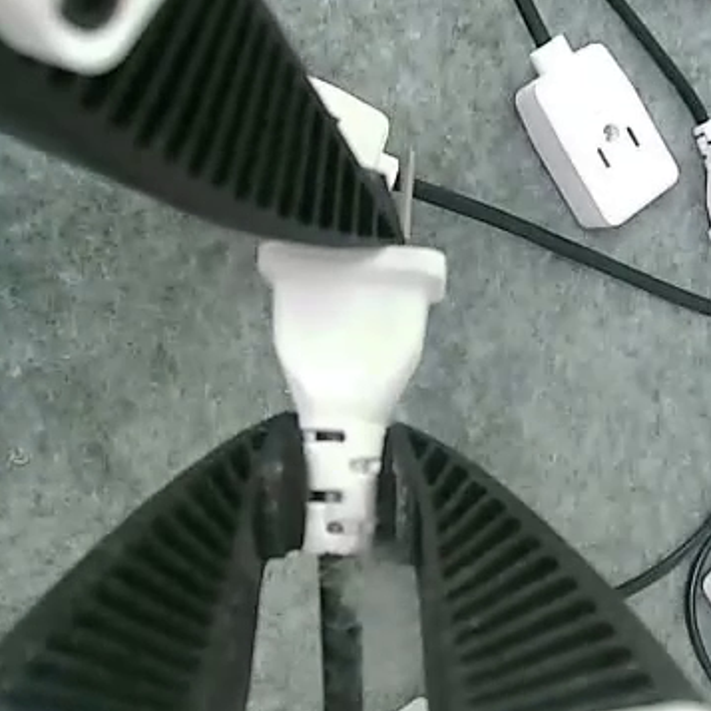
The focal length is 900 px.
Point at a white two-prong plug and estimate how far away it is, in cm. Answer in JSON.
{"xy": [351, 327], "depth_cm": 13.7}
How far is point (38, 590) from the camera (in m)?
0.24
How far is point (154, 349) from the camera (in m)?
0.25
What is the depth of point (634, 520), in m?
0.30
